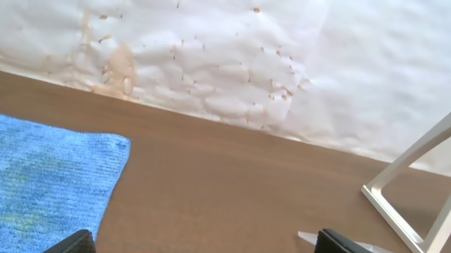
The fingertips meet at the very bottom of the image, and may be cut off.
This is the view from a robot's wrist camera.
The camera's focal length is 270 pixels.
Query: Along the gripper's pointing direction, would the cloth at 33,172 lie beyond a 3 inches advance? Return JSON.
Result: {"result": true}
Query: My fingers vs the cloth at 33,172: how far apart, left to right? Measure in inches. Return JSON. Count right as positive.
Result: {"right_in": -8.6}
